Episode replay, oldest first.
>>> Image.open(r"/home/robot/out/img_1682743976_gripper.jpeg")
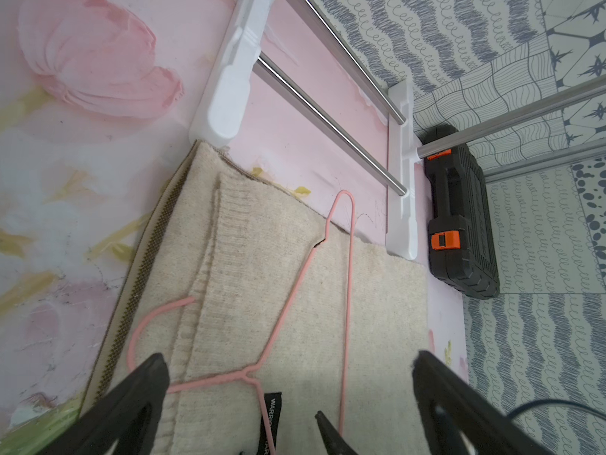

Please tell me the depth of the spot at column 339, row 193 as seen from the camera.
Approximately 0.399 meters.
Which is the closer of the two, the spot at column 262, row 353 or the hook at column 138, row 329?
The hook at column 138, row 329 is the nearer one.
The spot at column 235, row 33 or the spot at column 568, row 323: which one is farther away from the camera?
The spot at column 568, row 323, by depth.
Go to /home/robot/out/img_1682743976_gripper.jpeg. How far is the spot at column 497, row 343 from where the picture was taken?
Maybe 0.696 meters.
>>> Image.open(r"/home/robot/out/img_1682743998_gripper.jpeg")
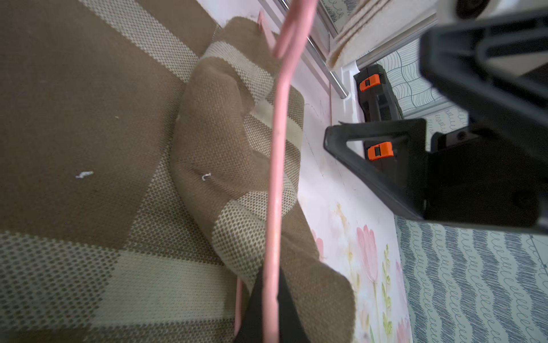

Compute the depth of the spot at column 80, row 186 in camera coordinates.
The spot at column 80, row 186 sits about 0.094 meters away.
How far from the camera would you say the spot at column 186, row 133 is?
Depth: 0.120 meters.
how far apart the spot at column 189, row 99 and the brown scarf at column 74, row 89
About 0.055 meters.
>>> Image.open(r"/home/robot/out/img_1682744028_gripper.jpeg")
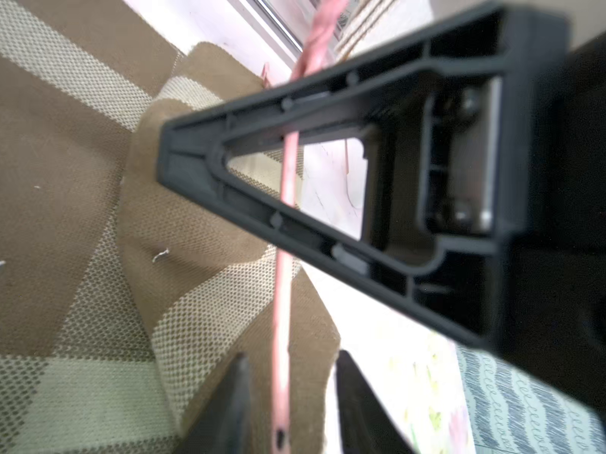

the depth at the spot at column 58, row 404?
It's about 0.101 meters away.
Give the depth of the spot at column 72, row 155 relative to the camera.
Estimated at 0.125 meters.
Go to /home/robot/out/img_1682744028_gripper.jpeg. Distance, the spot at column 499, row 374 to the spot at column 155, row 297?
I get 0.698 meters.
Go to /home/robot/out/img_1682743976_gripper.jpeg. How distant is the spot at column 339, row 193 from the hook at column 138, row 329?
Roughly 0.305 meters.
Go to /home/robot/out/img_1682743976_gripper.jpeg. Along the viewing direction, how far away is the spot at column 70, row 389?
0.160 meters.
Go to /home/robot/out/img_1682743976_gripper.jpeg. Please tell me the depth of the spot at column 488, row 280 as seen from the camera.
Approximately 0.627 meters.
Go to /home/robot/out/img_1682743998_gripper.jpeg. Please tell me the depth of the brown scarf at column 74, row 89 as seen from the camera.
Maybe 0.101 meters.
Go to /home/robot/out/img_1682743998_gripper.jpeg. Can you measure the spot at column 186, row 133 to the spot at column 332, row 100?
Estimated: 0.350 meters.
